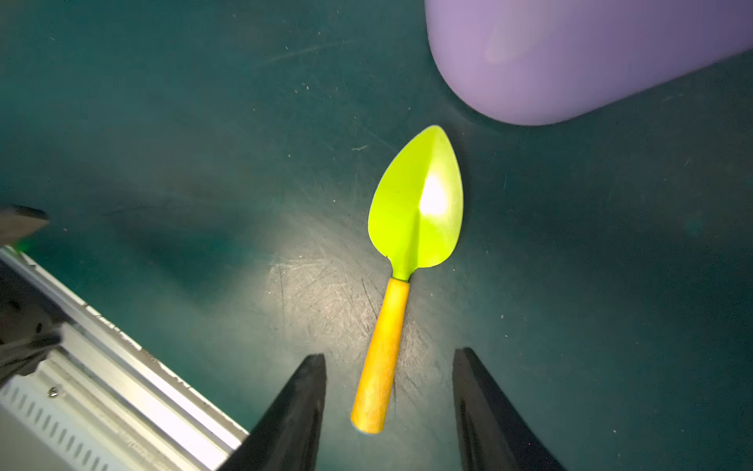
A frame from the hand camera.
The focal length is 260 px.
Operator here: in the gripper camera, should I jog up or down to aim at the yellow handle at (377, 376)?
Down
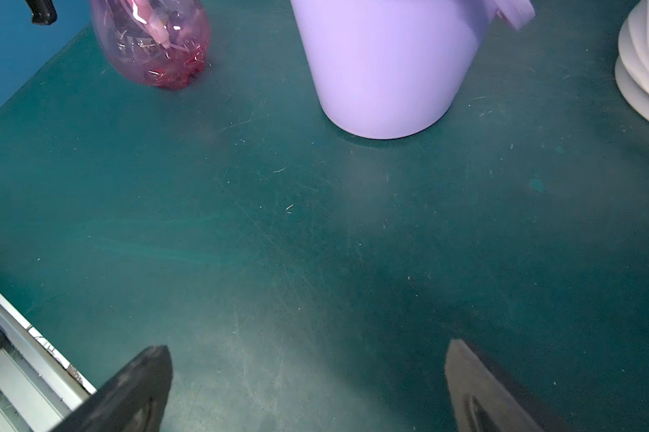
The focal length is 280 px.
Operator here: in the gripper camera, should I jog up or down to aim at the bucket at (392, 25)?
Up
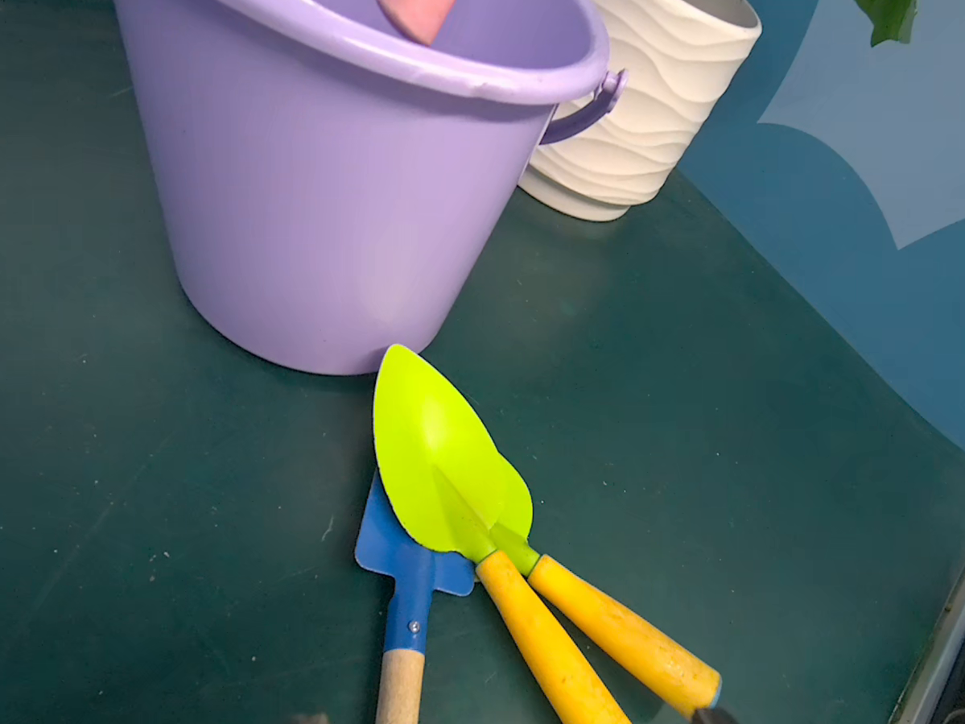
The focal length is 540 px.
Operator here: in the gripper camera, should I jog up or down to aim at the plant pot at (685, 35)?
Up
